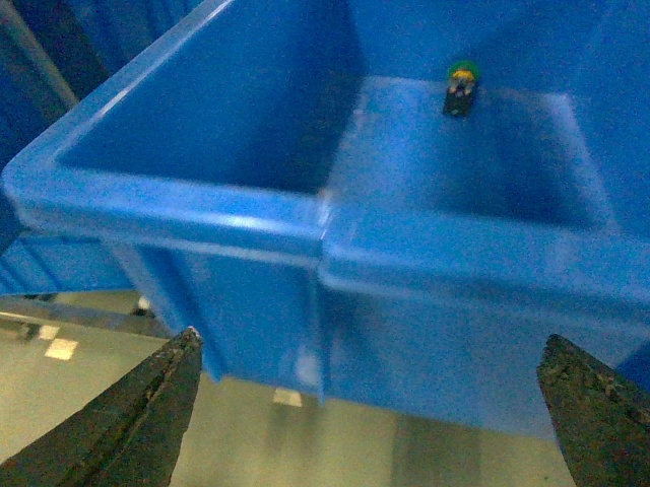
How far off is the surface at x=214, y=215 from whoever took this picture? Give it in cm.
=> 12.4 cm.
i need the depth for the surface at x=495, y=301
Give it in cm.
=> 11.4 cm.
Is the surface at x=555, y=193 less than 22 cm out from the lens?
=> Nope.
